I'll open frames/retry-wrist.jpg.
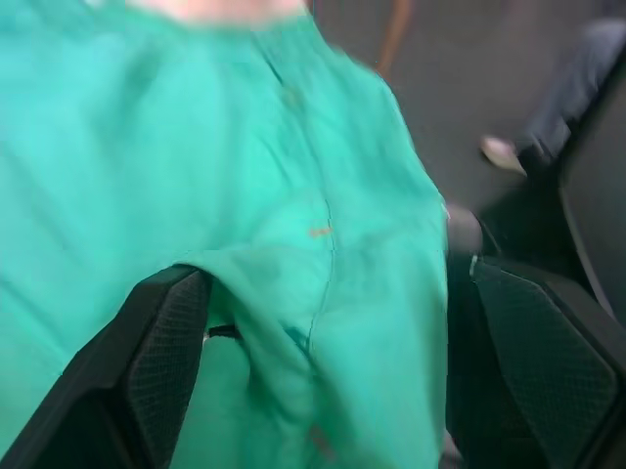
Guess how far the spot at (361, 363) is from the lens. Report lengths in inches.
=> 3.8 inches.
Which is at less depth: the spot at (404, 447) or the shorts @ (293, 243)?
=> The spot at (404, 447).
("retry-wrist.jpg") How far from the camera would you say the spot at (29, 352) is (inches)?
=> 3.8 inches.
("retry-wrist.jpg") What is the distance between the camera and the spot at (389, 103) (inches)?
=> 8.0 inches.
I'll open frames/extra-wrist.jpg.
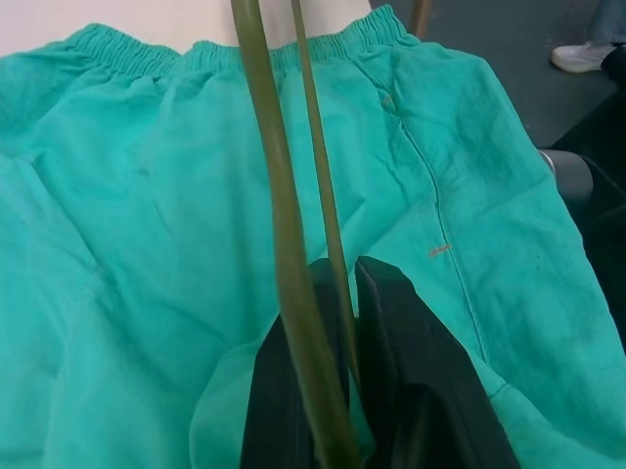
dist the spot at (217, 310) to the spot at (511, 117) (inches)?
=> 5.6 inches.
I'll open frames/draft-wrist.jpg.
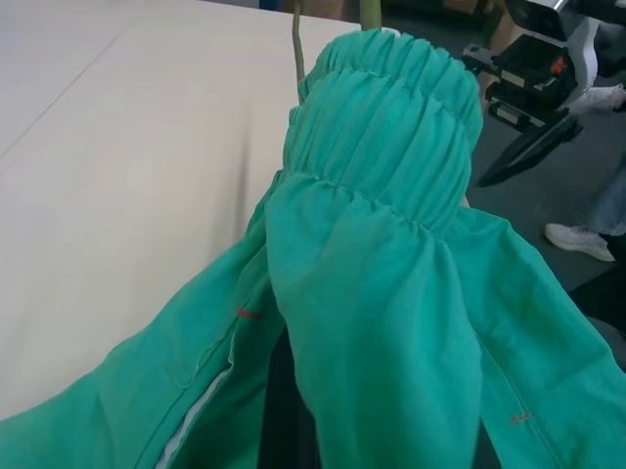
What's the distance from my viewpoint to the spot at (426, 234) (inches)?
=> 3.0 inches.
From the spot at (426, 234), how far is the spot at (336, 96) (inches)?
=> 1.4 inches.
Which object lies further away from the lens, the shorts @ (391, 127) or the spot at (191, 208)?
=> The spot at (191, 208).
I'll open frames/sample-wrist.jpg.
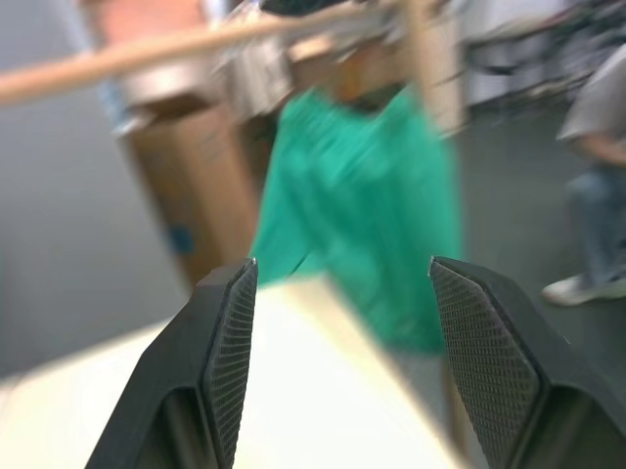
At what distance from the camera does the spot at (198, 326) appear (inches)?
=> 2.8 inches.
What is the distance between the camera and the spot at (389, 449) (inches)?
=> 10.3 inches.
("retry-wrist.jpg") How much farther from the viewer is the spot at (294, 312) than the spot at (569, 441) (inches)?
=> 1.4 inches.
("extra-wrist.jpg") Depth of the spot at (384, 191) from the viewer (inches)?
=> 6.5 inches.
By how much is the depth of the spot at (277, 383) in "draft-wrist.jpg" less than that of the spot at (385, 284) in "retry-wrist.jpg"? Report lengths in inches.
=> 1.7 inches.
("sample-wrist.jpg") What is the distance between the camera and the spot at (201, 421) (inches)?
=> 2.5 inches.
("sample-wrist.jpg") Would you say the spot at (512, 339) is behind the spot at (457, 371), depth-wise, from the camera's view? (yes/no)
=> No.
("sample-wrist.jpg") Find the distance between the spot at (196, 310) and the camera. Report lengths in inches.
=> 2.9 inches.
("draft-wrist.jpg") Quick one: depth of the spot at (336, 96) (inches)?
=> 3.4 inches.
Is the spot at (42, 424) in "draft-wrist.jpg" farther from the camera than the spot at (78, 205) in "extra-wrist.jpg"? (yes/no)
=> No.
